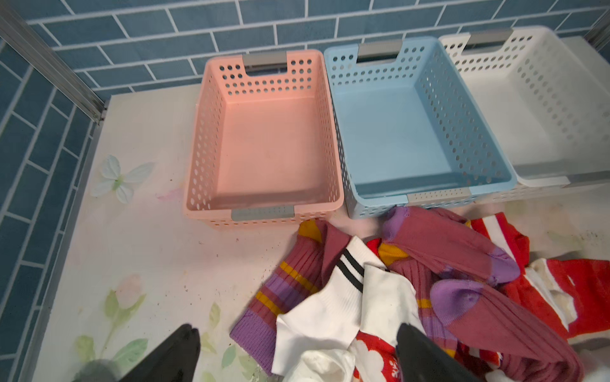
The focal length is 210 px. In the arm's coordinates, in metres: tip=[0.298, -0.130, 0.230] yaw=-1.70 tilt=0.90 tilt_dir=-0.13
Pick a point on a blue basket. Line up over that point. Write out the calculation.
Blue basket: pixel (420, 152)
Spot straight below the gripper: (298, 315)
Error right in the image ≈ 0.223 m
Error up in the image ≈ 0.247 m
Image right, in the arm's axes = (cos(yaw), sin(yaw)) = (cos(-1.70), sin(-1.70)) = (-0.129, -0.992)
Image up, in the arm's axes = (-sin(yaw), cos(yaw)) = (0.992, -0.129)
Move = error right × image right + error up × image up = 0.223 × (-0.129, -0.992) + 0.247 × (0.992, -0.129) = (0.216, -0.253) m
Goal = tip + move = (0.298, -0.130) + (0.216, -0.253) = (0.514, -0.383) m
Distance to move = √(0.216² + (-0.253)²) = 0.333 m
Lined up to begin with (within 0.02 m)? 0.333 ≥ 0.02, so no
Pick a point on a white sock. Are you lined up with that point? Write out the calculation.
White sock: pixel (320, 324)
Spot straight below the gripper: (298, 315)
Error right in the image ≈ 0.027 m
Error up in the image ≈ -0.010 m
Image right, in the arm's axes = (cos(yaw), sin(yaw)) = (cos(-1.70), sin(-1.70)) = (-0.129, -0.992)
Image up, in the arm's axes = (-sin(yaw), cos(yaw)) = (0.992, -0.129)
Move = error right × image right + error up × image up = 0.027 × (-0.129, -0.992) + (-0.010) × (0.992, -0.129) = (-0.013, -0.025) m
Goal = tip + move = (0.298, -0.130) + (-0.013, -0.025) = (0.285, -0.155) m
Distance to move = √((-0.013)² + (-0.025)²) = 0.028 m
Lined up (within 0.02 m)? 0.028 ≥ 0.02, so no
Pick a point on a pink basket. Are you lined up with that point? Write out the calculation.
Pink basket: pixel (265, 170)
Spot straight below the gripper: (298, 315)
Error right in the image ≈ -0.058 m
Error up in the image ≈ 0.220 m
Image right, in the arm's axes = (cos(yaw), sin(yaw)) = (cos(-1.70), sin(-1.70)) = (-0.129, -0.992)
Image up, in the arm's axes = (-sin(yaw), cos(yaw)) = (0.992, -0.129)
Move = error right × image right + error up × image up = -0.058 × (-0.129, -0.992) + 0.220 × (0.992, -0.129) = (0.226, 0.029) m
Goal = tip + move = (0.298, -0.130) + (0.226, 0.029) = (0.524, -0.101) m
Distance to move = √(0.226² + 0.029²) = 0.228 m
Lined up (within 0.02 m)? 0.228 ≥ 0.02, so no
